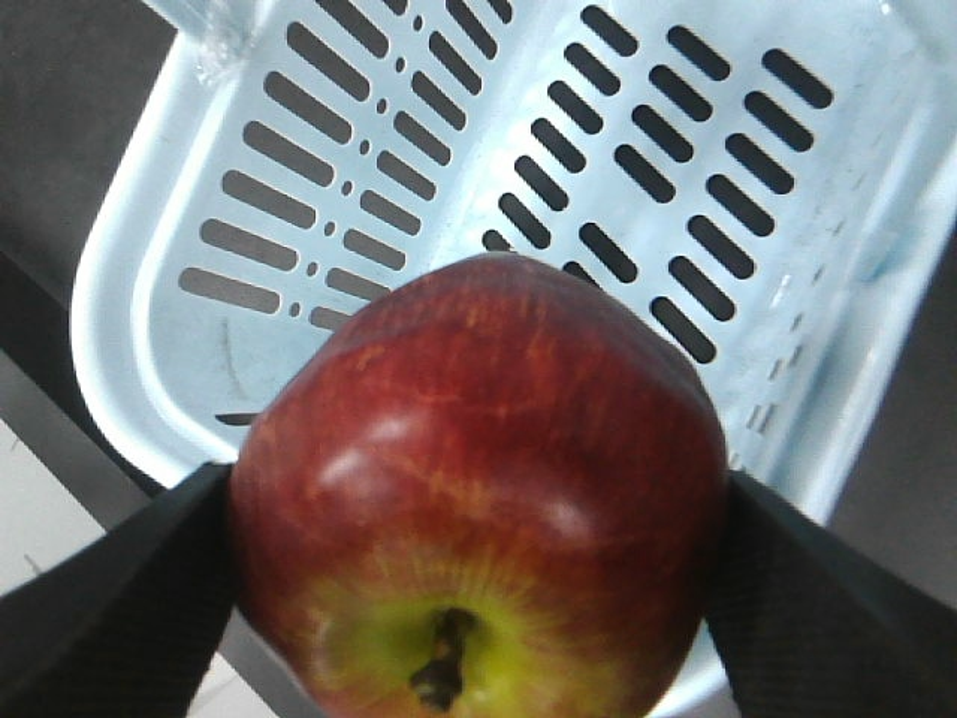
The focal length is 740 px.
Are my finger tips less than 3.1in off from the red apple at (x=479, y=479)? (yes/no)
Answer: yes
